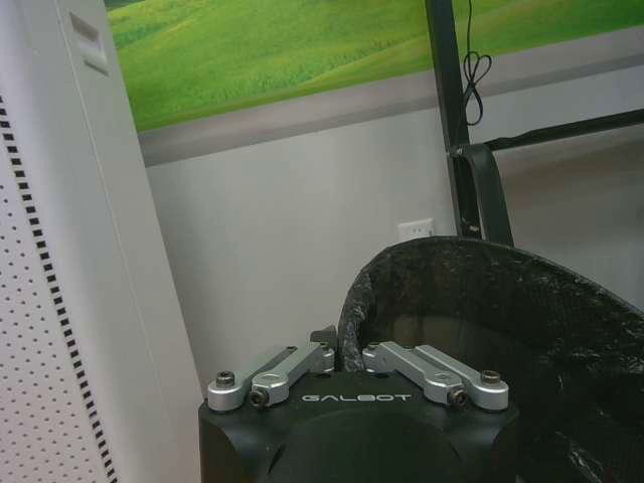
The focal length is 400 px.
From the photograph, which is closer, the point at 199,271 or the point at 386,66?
the point at 386,66

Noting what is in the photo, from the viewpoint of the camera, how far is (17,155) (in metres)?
0.451

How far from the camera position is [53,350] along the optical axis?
48.2 cm

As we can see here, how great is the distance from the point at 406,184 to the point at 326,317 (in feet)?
1.275

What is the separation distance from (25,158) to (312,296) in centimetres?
68.4

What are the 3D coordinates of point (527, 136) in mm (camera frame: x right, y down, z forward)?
(331, -179, 632)

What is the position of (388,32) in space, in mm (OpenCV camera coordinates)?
(153, -491, 900)

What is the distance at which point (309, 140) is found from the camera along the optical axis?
0.948 meters

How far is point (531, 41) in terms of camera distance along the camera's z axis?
0.891 m

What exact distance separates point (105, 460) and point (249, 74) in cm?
80.7

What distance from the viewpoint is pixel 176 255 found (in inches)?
39.81

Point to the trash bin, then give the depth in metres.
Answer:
(483, 313), 0.291 metres

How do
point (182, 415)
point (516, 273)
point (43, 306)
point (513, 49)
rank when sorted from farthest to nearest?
point (513, 49), point (182, 415), point (43, 306), point (516, 273)

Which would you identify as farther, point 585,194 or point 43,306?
point 585,194

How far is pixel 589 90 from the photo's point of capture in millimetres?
905

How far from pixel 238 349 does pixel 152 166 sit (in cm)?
51.6

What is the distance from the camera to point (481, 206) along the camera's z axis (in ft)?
2.282

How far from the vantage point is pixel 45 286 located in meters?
0.468
